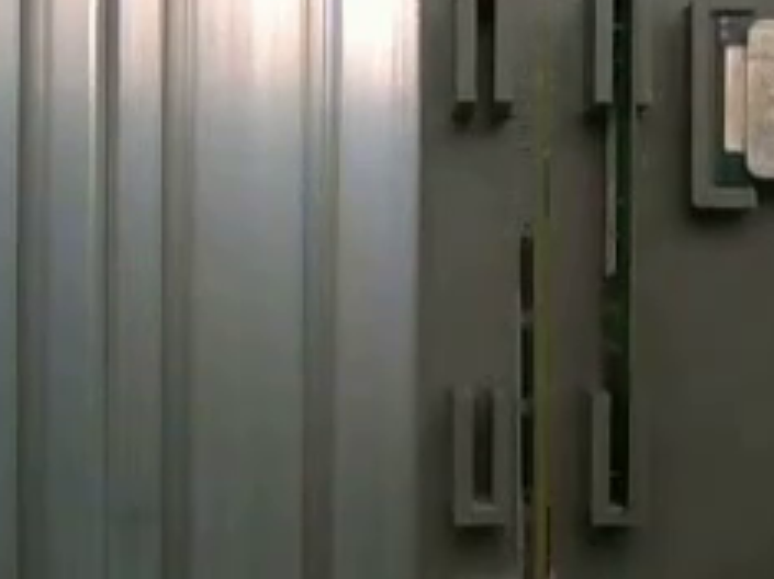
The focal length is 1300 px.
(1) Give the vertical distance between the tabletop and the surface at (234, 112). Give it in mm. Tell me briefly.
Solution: Its height is 0 mm.
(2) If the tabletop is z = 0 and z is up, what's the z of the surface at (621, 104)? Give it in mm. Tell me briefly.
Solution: It's 26 mm up.
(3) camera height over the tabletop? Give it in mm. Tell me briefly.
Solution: The camera is at 367 mm.
